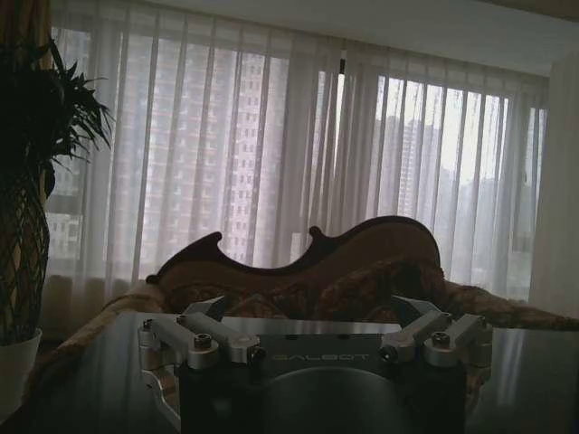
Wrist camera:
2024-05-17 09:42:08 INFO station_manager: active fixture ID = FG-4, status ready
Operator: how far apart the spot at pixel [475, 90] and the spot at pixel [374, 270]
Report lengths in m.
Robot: 1.96
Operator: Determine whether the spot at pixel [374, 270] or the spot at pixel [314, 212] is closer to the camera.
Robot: spot at pixel [374, 270]
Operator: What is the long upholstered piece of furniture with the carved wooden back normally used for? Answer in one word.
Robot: Sitting
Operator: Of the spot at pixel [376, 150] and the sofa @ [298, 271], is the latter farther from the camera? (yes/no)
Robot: no
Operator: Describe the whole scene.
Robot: This is a dim room with a large window covered by sheer curtains, and tall buildings can be seen outside. An ornate piece of furniture with a curved wooden back stands in front of the window, behind a dark, shiny surface. A robot gripper is at the bottom of the view, and there is greenery on the left.
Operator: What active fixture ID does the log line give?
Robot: The active fixture ID is FG-4.
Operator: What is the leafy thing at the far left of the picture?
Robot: It is a tall potted plant with long, narrow leaves.
